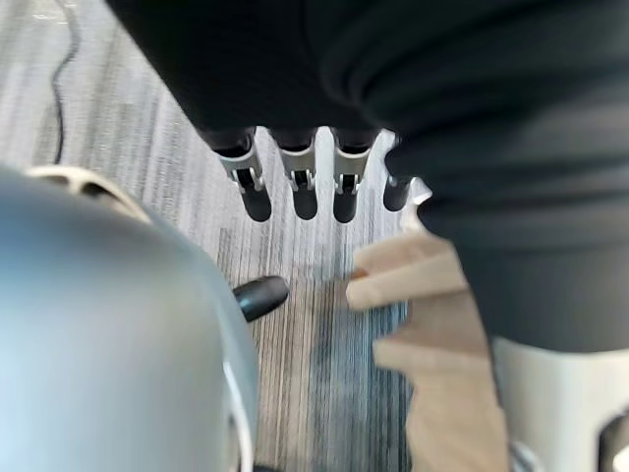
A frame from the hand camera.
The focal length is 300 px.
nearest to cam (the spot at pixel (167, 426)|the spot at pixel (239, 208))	The spot at pixel (167, 426).
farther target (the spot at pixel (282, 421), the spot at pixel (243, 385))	The spot at pixel (282, 421).
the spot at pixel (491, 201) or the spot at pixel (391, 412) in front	The spot at pixel (491, 201).
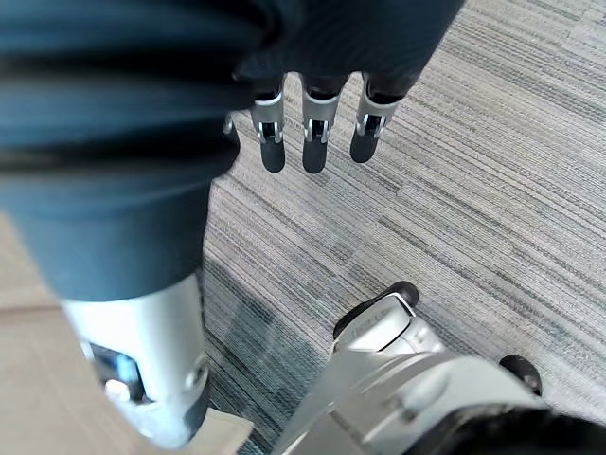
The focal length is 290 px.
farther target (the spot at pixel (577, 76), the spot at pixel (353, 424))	The spot at pixel (577, 76).
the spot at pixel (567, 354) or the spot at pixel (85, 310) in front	The spot at pixel (85, 310).
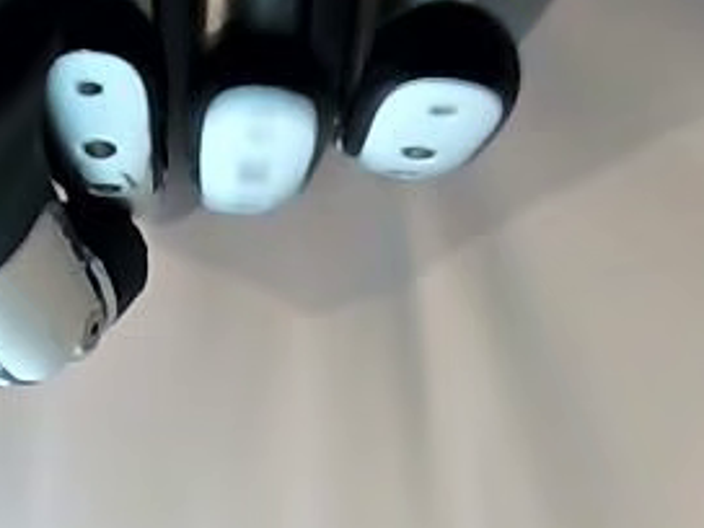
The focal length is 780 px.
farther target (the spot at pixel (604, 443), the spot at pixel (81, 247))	The spot at pixel (604, 443).
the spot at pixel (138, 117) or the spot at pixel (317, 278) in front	The spot at pixel (138, 117).
